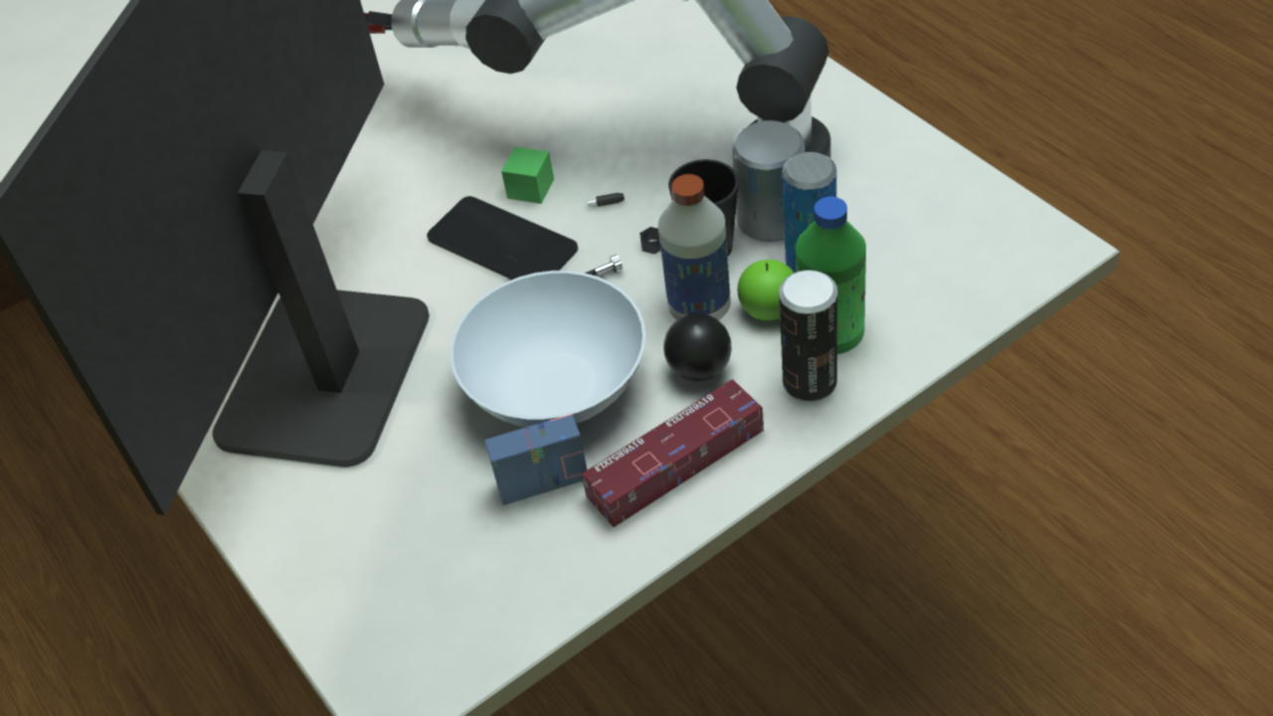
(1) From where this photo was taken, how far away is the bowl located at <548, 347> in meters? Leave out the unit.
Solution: 1.52
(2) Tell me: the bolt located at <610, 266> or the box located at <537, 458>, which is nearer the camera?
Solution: box
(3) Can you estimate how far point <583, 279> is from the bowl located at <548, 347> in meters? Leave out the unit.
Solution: 0.08
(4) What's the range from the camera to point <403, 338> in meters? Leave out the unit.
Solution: 1.54
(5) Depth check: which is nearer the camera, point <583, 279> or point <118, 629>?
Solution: point <583, 279>
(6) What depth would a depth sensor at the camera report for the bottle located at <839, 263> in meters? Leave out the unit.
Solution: 1.39
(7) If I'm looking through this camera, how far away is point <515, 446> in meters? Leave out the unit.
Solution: 1.36
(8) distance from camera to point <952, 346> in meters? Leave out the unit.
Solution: 1.47
